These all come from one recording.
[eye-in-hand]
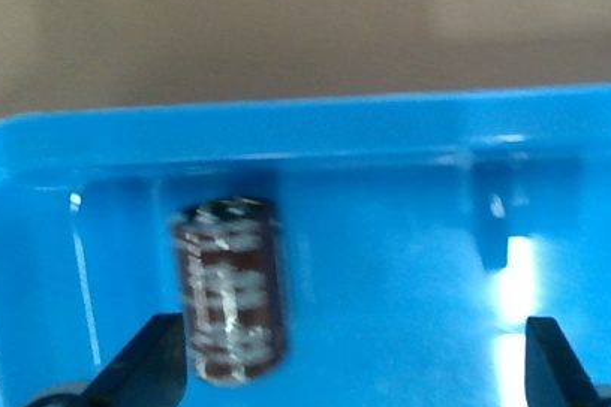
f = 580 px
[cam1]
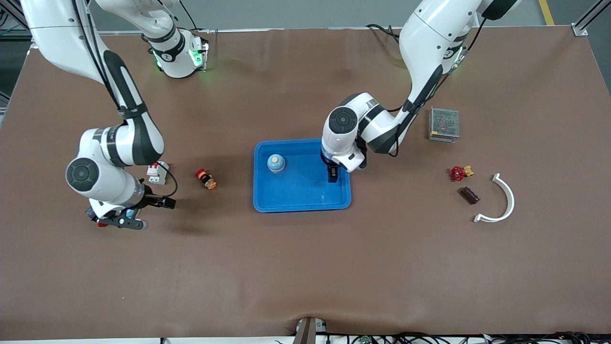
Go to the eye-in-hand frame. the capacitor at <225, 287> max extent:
5.3 centimeters.
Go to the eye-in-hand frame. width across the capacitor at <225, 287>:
2.7 centimeters.
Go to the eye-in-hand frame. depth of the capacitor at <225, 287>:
16.0 centimeters.
